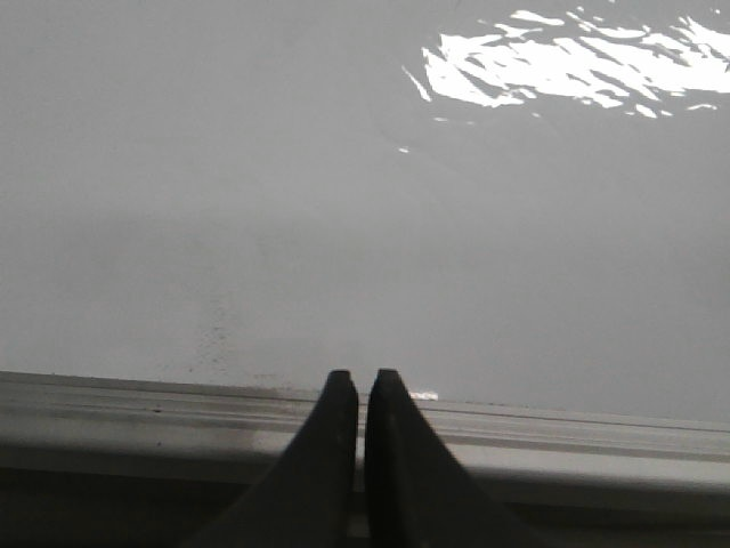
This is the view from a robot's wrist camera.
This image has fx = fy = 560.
**Which has more distance from the camera: pixel column 2, row 175 or pixel column 514, row 525?**
Pixel column 2, row 175

**Which is farther away in this picture, pixel column 298, row 442 or pixel column 96, row 284?**
Pixel column 96, row 284

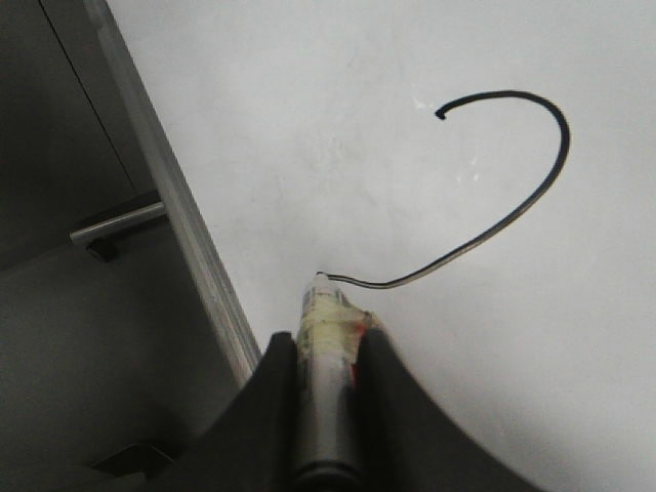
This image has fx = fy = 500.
**Which has more distance from the camera: pixel column 566, row 454 or pixel column 63, row 365?**
Pixel column 63, row 365

**Which is farther away in this picture, pixel column 557, row 399 or pixel column 383, row 54?**
Pixel column 383, row 54

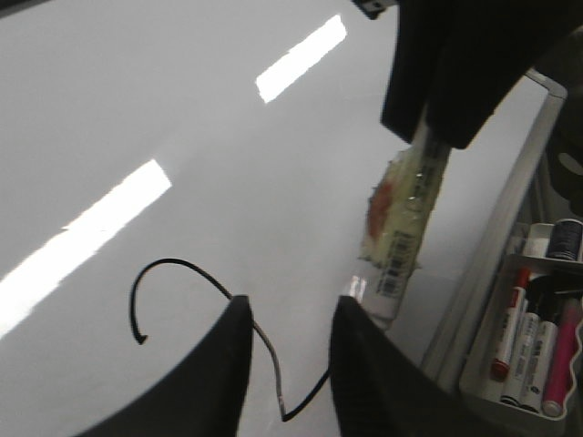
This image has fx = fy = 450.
**Which has more distance from the camera: pixel column 185, row 364 or pixel column 137, row 98?**
Pixel column 137, row 98

**Which is farther away in this picture, pixel column 547, row 353 or pixel column 210, row 166?**
Pixel column 547, row 353

